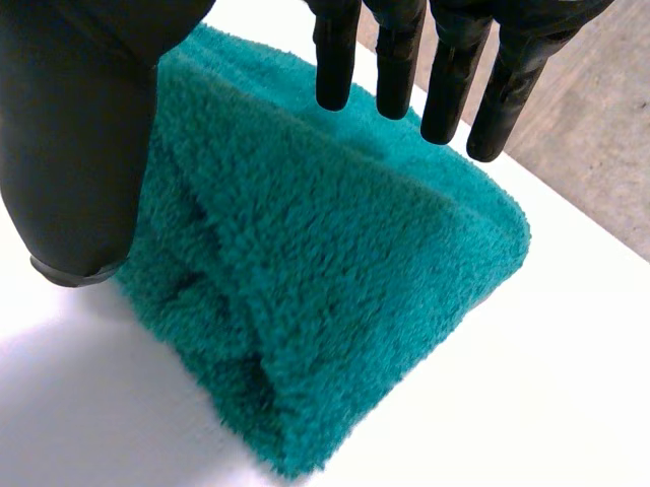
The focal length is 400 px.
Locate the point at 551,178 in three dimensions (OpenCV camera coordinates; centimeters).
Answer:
(35.6, -9.6, 61.4)

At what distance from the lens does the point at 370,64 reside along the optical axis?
0.63m

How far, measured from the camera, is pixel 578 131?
1.907 feet

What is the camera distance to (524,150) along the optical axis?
2.068ft

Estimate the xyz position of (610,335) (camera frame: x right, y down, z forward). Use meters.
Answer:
(0.199, 0.065, 0.272)

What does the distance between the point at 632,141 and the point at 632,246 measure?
0.15 meters

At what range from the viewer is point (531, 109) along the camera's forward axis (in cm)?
61.4

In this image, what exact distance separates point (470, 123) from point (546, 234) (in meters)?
0.35

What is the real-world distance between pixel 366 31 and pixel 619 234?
55.4cm

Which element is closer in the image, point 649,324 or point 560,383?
point 560,383

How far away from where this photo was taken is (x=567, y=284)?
0.31m

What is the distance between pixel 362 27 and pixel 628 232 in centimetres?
57.1

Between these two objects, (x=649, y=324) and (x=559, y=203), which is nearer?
(x=649, y=324)

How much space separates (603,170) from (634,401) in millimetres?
463

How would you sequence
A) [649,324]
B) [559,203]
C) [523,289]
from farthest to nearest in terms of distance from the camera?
[559,203] → [649,324] → [523,289]

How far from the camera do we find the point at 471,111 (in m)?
0.67

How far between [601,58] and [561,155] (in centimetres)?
13.7

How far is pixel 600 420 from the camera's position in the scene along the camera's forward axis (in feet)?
0.63

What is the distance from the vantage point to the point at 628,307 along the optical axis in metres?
0.34

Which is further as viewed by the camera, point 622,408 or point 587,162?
point 587,162

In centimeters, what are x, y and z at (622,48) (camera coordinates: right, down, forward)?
(40.6, -25.9, 53.5)

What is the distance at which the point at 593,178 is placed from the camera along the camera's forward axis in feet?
1.90

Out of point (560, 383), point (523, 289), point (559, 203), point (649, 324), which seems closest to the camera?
point (560, 383)
